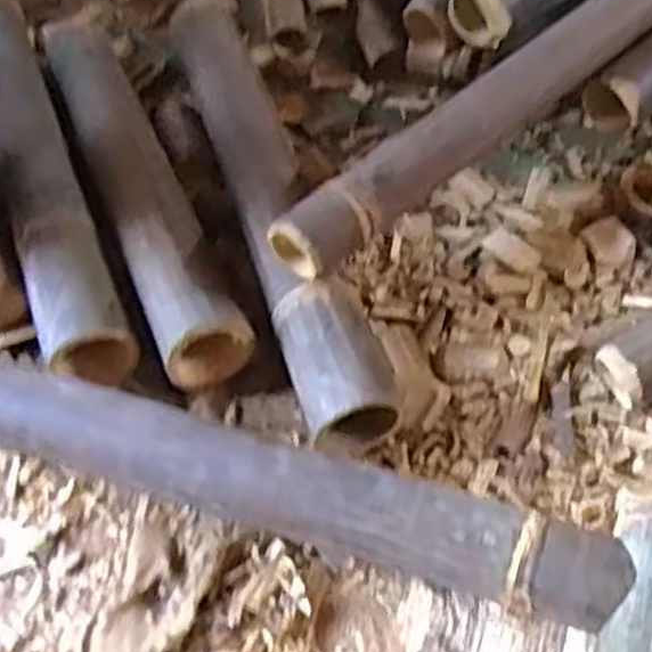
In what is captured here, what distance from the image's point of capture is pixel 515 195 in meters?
0.902

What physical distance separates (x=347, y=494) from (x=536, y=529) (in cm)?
12.8

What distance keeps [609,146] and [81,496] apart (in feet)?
2.073

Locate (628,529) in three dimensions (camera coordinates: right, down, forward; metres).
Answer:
(0.197, 0.132, 0.577)

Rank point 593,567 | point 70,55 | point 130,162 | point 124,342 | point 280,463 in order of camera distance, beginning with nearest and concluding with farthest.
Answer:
1. point 593,567
2. point 280,463
3. point 124,342
4. point 130,162
5. point 70,55

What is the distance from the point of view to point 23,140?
3.125ft

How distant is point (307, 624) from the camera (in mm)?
679

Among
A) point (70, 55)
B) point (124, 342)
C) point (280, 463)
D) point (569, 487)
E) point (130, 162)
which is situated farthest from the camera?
point (70, 55)

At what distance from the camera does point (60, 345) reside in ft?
2.498

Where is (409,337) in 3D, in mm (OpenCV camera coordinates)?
(76, 11, 809)

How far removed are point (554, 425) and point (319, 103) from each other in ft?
1.541

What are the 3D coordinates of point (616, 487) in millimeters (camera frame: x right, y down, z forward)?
(234, 130, 715)

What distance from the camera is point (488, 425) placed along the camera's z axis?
751 millimetres

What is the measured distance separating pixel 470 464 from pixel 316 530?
6.94 inches

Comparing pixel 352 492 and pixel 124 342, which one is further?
pixel 124 342

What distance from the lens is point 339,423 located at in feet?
2.306

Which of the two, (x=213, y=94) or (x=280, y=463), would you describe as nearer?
(x=280, y=463)

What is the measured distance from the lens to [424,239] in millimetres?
875

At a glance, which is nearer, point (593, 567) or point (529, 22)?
point (593, 567)

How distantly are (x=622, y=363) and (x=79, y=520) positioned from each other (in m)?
0.461

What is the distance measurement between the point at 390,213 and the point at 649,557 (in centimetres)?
34.6

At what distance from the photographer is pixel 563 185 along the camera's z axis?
0.890 metres

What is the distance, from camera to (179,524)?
74.0cm
